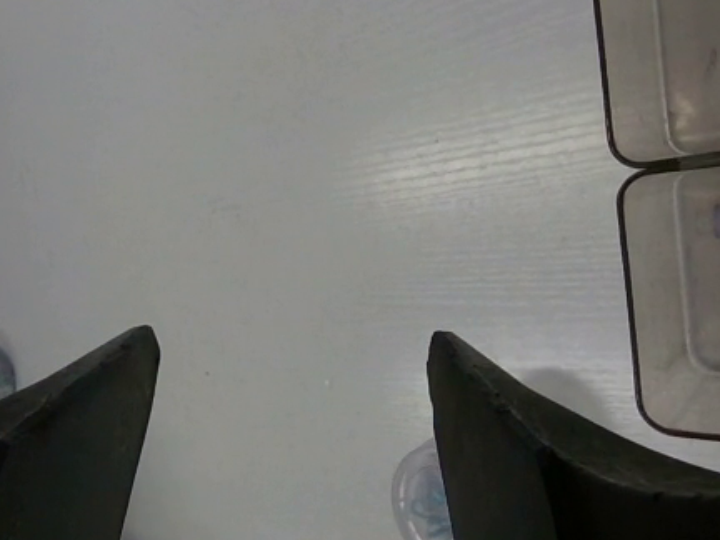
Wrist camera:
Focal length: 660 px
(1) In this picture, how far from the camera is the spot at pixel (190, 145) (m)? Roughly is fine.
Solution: The camera is 0.40 m from the spot at pixel (190, 145).
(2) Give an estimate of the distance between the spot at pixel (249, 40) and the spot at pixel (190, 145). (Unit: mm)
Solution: Roughly 81 mm in a straight line.
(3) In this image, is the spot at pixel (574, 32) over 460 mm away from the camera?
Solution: no
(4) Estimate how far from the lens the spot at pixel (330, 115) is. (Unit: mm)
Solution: Roughly 332 mm from the viewpoint.
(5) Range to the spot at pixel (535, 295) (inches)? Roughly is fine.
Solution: 11 in.
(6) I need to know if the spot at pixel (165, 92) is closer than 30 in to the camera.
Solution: yes
